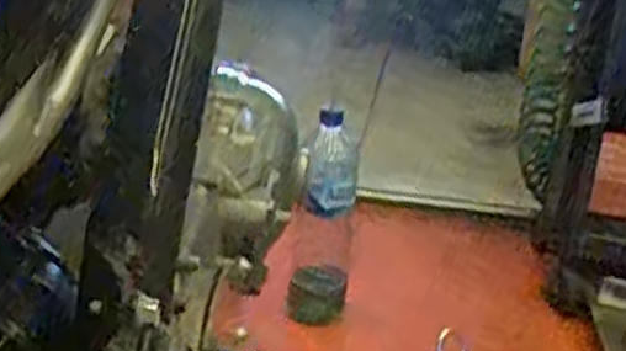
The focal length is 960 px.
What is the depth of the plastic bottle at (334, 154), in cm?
134.9
